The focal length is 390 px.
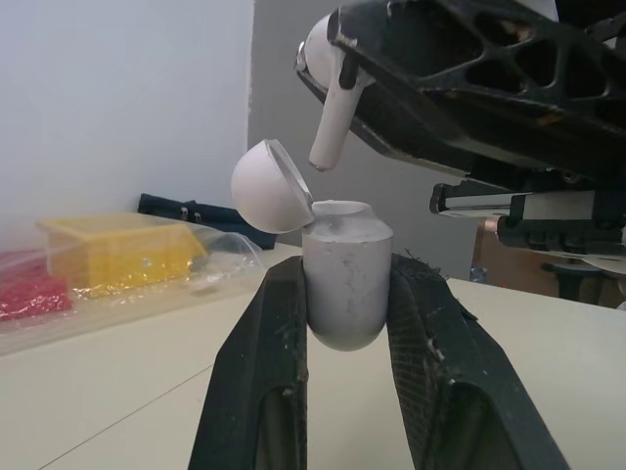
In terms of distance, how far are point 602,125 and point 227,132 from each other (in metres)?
0.857

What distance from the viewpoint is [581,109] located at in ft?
0.209

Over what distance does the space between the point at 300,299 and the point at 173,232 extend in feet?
1.392

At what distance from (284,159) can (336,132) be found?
0.048ft

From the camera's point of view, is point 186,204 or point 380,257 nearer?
point 380,257

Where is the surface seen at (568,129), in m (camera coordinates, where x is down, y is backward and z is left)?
(-0.019, -0.067, -0.045)

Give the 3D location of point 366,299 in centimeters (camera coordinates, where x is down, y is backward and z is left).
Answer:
(1.3, -8.0, -1.1)

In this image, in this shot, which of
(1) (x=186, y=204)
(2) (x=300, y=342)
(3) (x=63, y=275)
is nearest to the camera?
(2) (x=300, y=342)

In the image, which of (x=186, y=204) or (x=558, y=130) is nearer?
(x=558, y=130)

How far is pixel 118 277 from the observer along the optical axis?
1.331 feet

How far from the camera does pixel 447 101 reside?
0.066 metres

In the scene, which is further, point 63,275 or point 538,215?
point 63,275

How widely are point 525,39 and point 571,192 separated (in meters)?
0.044

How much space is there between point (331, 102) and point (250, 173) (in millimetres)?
22

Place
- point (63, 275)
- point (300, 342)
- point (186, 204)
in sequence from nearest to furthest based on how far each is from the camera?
point (300, 342) → point (63, 275) → point (186, 204)

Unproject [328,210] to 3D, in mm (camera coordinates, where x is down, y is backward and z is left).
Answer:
(-6, -86, -3)

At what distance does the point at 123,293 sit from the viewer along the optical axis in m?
0.380

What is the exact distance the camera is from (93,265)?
15.84 inches

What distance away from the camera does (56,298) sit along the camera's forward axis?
35.3cm

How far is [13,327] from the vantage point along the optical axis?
308mm

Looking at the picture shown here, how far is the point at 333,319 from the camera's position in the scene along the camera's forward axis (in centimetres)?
8.1

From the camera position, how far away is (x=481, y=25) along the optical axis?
0.065 m

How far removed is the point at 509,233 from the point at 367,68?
6.9cm
